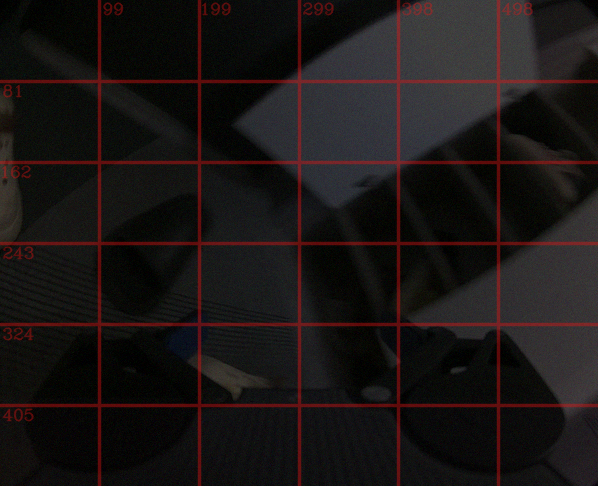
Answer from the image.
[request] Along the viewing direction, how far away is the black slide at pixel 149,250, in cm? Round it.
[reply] Approximately 33 centimetres
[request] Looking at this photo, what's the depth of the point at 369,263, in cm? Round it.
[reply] Approximately 69 centimetres
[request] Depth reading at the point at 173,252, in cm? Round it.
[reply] Approximately 36 centimetres
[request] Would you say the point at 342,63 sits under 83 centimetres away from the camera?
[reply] Yes
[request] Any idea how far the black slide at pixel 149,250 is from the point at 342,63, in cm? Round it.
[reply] Approximately 46 centimetres
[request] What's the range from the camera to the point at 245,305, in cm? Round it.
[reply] Approximately 52 centimetres
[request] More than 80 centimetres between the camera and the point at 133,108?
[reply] No
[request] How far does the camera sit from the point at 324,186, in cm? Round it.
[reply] Approximately 70 centimetres
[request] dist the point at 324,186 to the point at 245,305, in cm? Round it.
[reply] Approximately 36 centimetres
